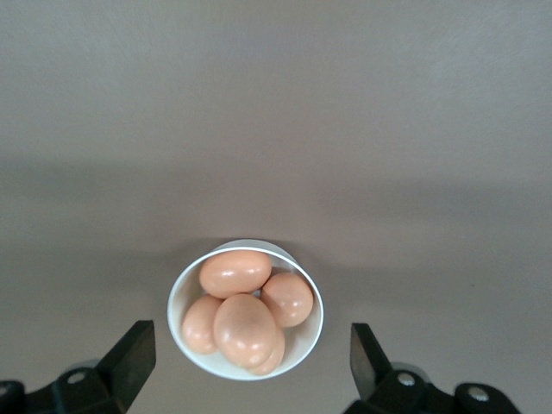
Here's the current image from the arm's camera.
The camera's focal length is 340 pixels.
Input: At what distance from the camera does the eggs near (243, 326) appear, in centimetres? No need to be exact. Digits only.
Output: 23
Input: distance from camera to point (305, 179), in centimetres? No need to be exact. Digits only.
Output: 27
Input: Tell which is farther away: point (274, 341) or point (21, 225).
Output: point (21, 225)
